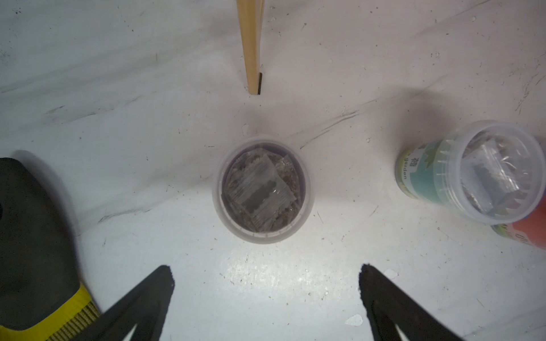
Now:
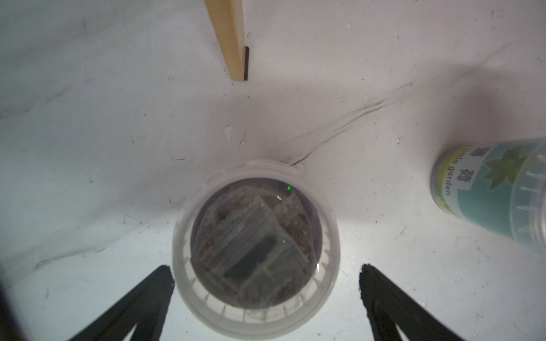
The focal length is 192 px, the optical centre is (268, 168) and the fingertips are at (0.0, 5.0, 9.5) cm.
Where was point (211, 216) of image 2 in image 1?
[235, 167]
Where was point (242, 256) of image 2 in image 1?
[253, 192]
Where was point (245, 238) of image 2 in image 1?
[256, 181]
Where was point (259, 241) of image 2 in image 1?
[264, 183]
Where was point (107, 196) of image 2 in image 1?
[157, 170]
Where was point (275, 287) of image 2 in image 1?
[274, 215]
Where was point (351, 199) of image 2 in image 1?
[334, 182]
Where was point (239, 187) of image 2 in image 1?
[253, 149]
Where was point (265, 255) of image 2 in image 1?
[268, 193]
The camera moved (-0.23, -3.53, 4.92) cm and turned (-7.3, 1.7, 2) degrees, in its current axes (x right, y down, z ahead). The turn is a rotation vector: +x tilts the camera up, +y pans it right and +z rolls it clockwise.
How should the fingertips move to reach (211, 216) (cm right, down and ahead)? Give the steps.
In image 1: (235, 167)
Lens distortion: small
With the camera's turn undone = (235, 167) rotated by (7.3, -1.7, -2) degrees = (228, 144)
Shift in y = 144 - 216 = -72 px
Pixels from centre = 144 - 168 = -24 px
Depth = (focal length * move down - pixels from centre * move ahead) / shift = (192 * (-3.53) - (-24) * 4.92) / (-72) = (-677.76 - (-118.08)) / (-72) = -559.68 / (-72) = 7.8 cm
Right of the camera = (x - centre x) * depth / focal length = (211 - 268) * 7.8 / 192 = -2.3 cm
Down from the camera = (y - centre y) * depth / focal length = (216 - 168) * 7.8 / 192 = 1.9 cm
Offset = (right, down, depth) - fingertips = (-2.3, 1.9, 7.8) - (0.0, 5.0, 9.5) = (-2.3, -3.1, -1.7) cm
If I closed now, would that point be between the fingertips? no
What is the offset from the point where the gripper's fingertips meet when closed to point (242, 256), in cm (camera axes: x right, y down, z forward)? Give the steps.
In image 1: (253, 192)
Lens distortion: small
With the camera's turn undone = (253, 192) rotated by (7.3, -1.7, -2) degrees = (248, 168)
Shift in y = 168 - 256 = -88 px
Pixels from centre = 168 - 168 = 0 px
Depth = (focal length * move down - pixels from centre * move ahead) / shift = (192 * (-3.53) - 0 * 4.92) / (-88) = (-677.76 - 0) / (-88) = -677.76 / (-88) = 7.7 cm
Right of the camera: about -1.0 cm
Down from the camera: about 3.3 cm
Offset = (right, down, depth) - fingertips = (-1.0, 3.3, 7.7) - (0.0, 5.0, 9.5) = (-1.0, -1.7, -1.8) cm
If I closed now, would that point be between the fingertips? no
